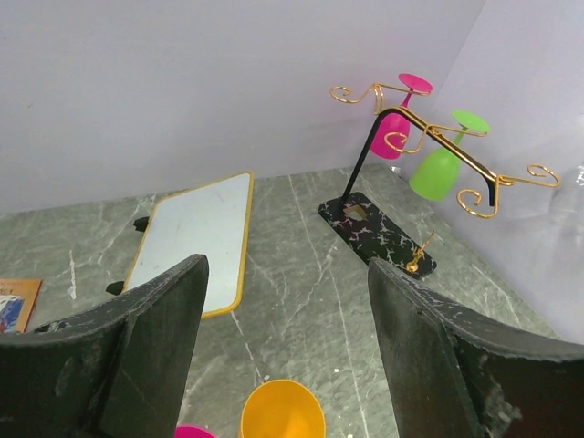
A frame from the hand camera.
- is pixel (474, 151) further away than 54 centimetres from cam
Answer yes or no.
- yes
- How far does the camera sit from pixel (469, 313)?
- 8.9 centimetres
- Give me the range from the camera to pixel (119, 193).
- 72.4 centimetres
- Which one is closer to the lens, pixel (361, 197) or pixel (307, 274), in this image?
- pixel (307, 274)
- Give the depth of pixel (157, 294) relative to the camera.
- 10.2 centimetres
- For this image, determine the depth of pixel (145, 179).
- 72.8 centimetres
